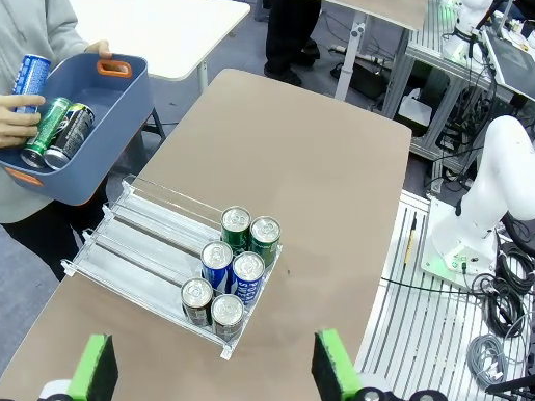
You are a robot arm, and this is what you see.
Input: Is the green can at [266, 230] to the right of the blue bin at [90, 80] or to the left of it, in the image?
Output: Right
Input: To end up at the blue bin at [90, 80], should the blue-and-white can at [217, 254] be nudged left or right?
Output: Left
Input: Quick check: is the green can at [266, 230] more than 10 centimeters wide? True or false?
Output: False
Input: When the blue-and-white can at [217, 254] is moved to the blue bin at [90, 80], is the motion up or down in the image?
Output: Up
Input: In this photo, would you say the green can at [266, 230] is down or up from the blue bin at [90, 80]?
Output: Down
